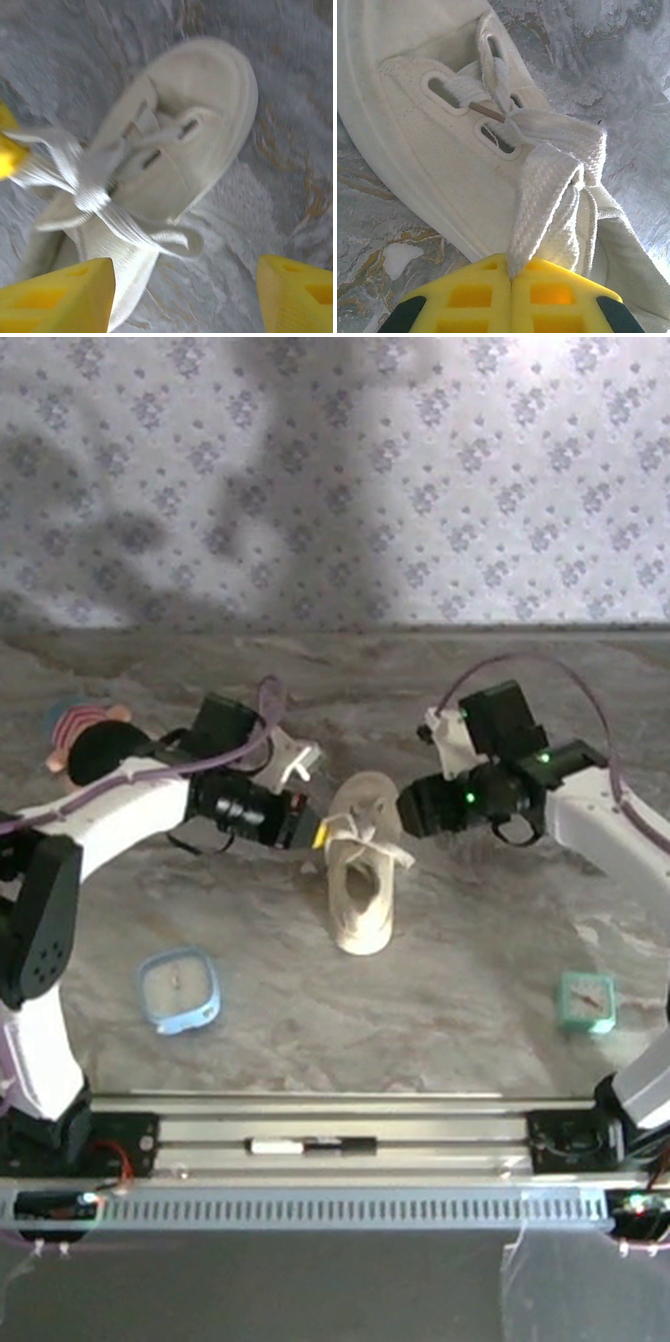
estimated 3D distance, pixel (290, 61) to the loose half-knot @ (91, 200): 182 mm
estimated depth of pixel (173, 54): 189 mm
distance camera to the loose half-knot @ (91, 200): 154 mm
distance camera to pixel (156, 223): 174 mm
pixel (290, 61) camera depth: 213 mm
